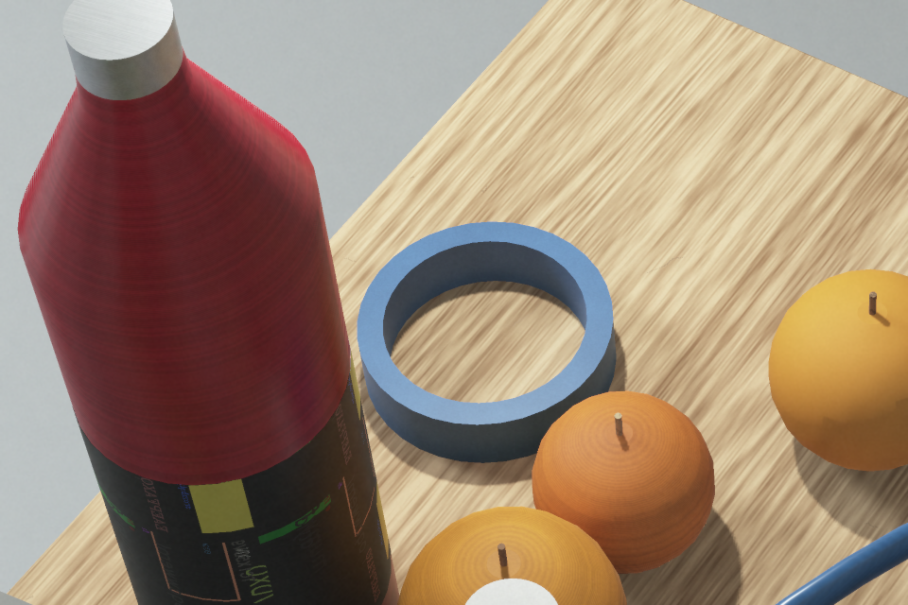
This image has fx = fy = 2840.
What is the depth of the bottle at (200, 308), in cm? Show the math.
Physical span: about 8.6 cm
Opposite edges: (50, 339), (336, 282)
Apparent span = sqrt((336 - 50)^2 + (339 - 282)^2) = 292 px
Distance = focal length * physical span / apparent span = 2840 * 8.6 / 292 = 83.6 cm
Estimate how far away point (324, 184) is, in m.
2.146
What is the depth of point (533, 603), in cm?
84.3
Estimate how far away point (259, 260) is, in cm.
79.9
